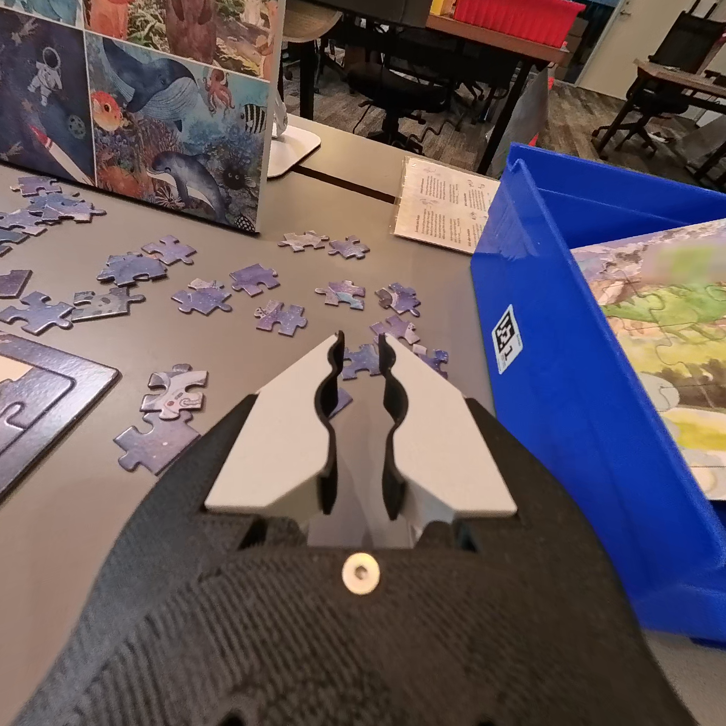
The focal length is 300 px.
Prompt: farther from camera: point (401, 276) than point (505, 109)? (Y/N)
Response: N

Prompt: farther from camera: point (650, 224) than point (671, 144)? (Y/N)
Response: N

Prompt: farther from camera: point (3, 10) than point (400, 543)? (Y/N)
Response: Y

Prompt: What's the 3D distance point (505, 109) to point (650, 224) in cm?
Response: 161.4 centimeters

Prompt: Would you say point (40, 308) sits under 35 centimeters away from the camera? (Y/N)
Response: Y

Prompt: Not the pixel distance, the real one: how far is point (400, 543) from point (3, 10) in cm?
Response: 47.9 centimeters

